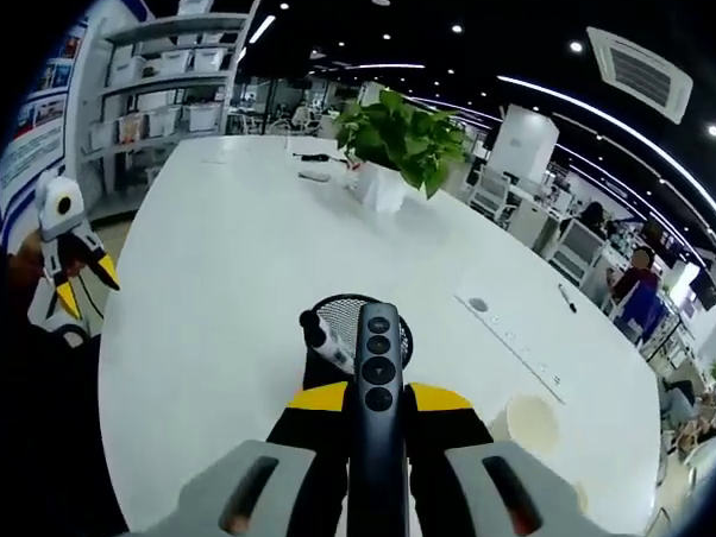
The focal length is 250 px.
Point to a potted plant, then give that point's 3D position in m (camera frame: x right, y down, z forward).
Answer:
(396,149), at (0.085, -0.271, 0.518)

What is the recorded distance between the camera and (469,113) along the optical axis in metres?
5.107

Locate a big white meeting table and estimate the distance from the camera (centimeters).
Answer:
(232,267), 36.0 centimeters

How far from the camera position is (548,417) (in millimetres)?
159

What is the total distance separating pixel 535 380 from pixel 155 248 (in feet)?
2.246

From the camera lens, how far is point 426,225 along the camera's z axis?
0.690 m

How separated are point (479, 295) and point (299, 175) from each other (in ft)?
2.179

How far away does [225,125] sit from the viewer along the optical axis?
169.8cm

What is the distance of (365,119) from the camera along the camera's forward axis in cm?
54.5

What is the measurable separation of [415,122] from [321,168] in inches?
19.71

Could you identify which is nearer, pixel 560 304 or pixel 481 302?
pixel 481 302

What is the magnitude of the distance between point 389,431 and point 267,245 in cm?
40.4

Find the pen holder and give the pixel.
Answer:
(353, 330)

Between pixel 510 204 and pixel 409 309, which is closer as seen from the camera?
pixel 409 309

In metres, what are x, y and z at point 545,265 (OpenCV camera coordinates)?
(0.673, -0.014, 0.722)

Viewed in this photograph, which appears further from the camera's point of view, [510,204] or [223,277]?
[510,204]

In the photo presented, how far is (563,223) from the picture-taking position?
2073 mm

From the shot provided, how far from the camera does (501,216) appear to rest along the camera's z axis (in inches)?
106.60

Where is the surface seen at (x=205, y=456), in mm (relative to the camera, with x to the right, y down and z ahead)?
(-141, 168, 145)

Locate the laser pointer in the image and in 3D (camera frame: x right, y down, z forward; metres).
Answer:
[377, 428], at (0.007, 0.062, 0.083)

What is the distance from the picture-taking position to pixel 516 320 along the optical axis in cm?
41.8
